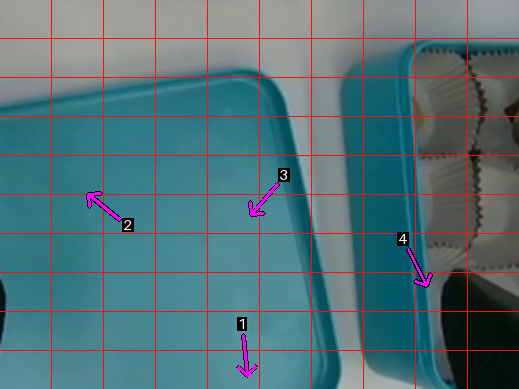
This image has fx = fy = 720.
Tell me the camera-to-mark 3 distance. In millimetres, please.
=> 382
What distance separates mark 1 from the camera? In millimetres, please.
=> 375
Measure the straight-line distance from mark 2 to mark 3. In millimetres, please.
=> 87
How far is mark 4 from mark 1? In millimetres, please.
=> 103
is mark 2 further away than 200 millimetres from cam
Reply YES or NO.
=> YES
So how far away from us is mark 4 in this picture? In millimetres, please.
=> 364
